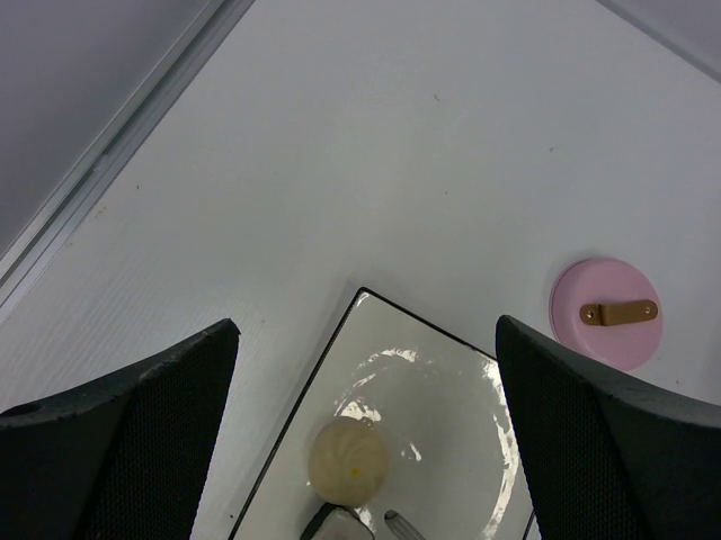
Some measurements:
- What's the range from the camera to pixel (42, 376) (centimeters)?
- It's roughly 31.9 centimeters from the lens.
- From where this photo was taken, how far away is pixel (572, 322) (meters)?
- Roughly 0.392 meters from the viewpoint.
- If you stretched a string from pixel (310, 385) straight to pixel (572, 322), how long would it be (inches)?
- Roughly 9.3 inches.
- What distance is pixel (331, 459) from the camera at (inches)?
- Pixel (331, 459) sits about 12.3 inches away.
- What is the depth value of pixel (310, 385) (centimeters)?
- 34.4 centimeters, roughly.
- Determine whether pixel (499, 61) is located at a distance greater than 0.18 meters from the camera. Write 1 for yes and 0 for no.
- 1
